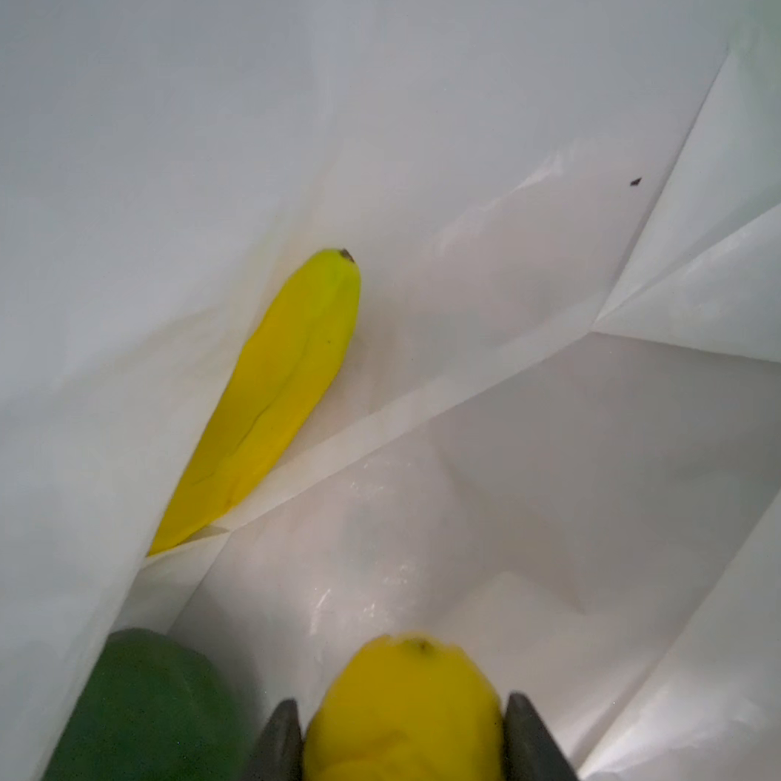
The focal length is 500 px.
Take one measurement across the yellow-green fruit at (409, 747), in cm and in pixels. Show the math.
Actual size ≈ 3.2 cm
Endpoints: (304, 747), (502, 747)
Size in pixels = 502 - 304 = 198 px
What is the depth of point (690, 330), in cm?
16.7
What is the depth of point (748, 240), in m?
0.165
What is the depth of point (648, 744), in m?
0.161
